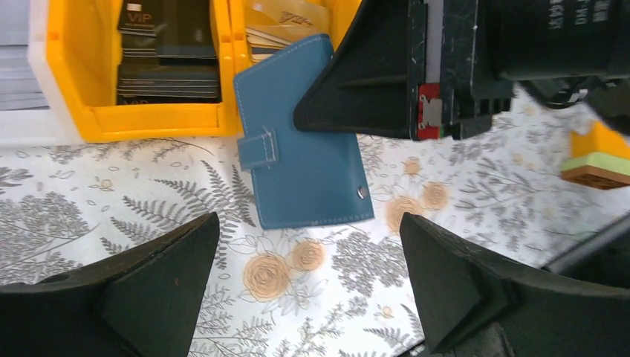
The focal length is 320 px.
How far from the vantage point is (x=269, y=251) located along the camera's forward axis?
0.941 ft

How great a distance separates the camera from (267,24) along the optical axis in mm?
321

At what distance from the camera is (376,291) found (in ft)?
0.98

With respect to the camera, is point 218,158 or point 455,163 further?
point 455,163

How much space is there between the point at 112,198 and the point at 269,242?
0.14m

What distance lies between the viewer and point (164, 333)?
9.4 centimetres

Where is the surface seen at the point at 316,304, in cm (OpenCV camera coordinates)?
(0.0, 10.9, 28.5)

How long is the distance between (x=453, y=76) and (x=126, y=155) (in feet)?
0.91

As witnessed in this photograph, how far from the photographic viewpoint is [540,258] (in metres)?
0.34

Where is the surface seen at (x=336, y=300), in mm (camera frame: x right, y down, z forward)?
(18, 108, 289)

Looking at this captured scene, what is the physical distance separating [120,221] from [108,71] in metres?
0.13

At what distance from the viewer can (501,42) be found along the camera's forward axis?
0.348 feet

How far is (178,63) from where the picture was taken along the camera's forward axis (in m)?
0.30

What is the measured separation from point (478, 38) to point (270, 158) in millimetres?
129

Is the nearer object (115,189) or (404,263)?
(115,189)

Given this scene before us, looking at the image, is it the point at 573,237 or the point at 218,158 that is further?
the point at 573,237

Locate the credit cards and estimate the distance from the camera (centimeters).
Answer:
[168, 71], 29.3 centimeters

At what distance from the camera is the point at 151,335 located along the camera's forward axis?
0.286 feet
